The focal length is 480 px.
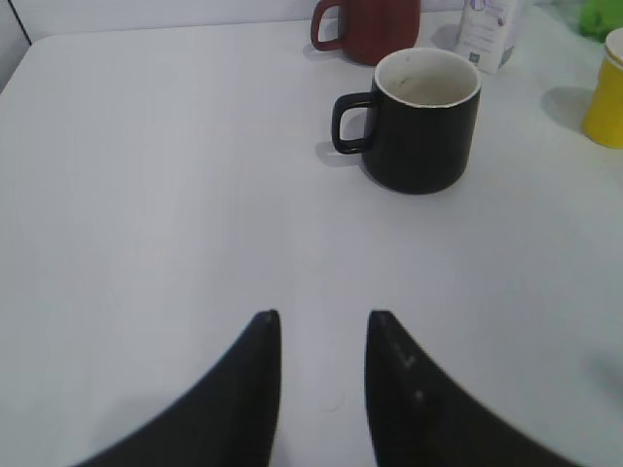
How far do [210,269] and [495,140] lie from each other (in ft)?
0.920

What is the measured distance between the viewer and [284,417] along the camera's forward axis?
27.9cm

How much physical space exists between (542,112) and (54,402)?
0.468 meters

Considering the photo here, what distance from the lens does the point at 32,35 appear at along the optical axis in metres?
0.595

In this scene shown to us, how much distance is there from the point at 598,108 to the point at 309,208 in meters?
0.269

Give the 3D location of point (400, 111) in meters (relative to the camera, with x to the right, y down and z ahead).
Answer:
(0.063, -0.075, 0.345)

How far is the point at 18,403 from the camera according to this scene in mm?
289

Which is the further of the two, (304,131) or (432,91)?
(304,131)

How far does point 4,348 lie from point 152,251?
0.362 feet

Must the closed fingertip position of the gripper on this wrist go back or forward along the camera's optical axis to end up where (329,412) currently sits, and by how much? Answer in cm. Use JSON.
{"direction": "forward", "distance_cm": 16.0}

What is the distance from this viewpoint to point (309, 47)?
1.843ft

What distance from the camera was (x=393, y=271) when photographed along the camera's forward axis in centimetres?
34.5

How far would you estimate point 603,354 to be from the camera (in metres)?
0.299

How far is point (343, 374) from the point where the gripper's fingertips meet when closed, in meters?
0.187

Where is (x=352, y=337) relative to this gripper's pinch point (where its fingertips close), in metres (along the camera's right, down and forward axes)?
(0.024, 0.043, 0.191)

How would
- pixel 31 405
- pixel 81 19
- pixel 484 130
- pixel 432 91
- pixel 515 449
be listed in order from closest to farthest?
pixel 515 449 → pixel 31 405 → pixel 432 91 → pixel 484 130 → pixel 81 19

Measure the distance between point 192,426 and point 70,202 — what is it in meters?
0.379

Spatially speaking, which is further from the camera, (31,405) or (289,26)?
(289,26)

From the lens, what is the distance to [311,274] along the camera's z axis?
0.345 meters

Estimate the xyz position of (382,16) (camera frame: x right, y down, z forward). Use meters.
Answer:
(0.070, -0.202, 0.487)

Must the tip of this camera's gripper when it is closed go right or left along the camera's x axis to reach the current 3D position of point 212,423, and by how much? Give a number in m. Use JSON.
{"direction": "left", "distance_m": 0.017}

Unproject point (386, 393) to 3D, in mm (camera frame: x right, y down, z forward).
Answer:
(14, 34, 93)

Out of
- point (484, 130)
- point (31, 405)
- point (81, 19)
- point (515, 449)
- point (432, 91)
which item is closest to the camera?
point (515, 449)

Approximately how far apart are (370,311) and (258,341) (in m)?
0.234

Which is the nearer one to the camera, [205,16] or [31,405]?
[31,405]

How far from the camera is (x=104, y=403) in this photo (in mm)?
288

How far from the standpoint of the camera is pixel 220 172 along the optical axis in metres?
0.421
